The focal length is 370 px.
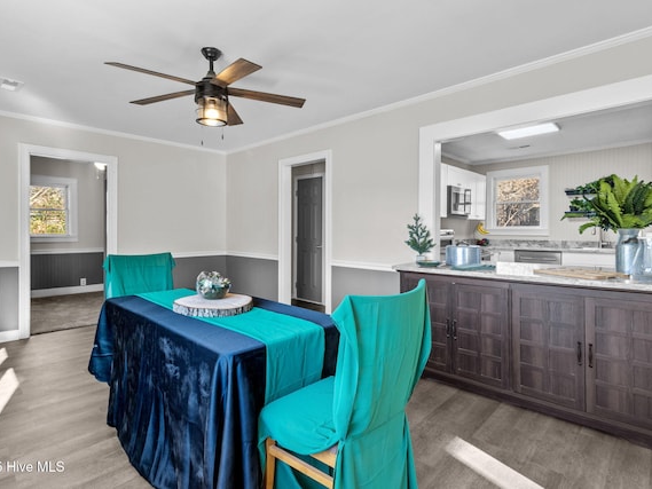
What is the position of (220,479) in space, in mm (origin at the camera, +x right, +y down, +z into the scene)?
(-390, 869, 1356)

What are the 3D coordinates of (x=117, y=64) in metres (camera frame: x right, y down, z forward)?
(-1.14, -0.98, 2.00)

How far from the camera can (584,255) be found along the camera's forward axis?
4.87 meters

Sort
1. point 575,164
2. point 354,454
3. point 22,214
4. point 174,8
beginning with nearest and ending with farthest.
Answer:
1. point 354,454
2. point 174,8
3. point 22,214
4. point 575,164

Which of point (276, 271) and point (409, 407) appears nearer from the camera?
point (409, 407)

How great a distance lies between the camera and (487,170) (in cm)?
613

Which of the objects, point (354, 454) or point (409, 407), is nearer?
point (354, 454)

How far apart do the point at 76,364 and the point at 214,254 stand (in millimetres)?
2684

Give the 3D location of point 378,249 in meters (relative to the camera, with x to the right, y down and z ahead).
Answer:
(0.55, 0.05, 3.83)

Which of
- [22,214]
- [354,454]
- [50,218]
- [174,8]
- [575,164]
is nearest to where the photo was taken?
[354,454]

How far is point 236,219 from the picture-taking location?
5.75 meters

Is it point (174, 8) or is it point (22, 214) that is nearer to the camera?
point (174, 8)

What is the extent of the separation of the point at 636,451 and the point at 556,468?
57 centimetres

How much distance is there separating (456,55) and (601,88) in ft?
3.23

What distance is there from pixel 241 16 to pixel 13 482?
2.76 meters

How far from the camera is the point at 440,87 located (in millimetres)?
3213

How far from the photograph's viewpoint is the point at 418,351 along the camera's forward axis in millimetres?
1462

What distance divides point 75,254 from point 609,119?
8299 millimetres

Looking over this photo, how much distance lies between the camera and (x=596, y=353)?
2243 millimetres

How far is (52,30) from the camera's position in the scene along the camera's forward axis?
7.69 ft

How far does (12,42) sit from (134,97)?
106cm

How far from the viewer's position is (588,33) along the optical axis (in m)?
2.35

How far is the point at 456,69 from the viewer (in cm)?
288
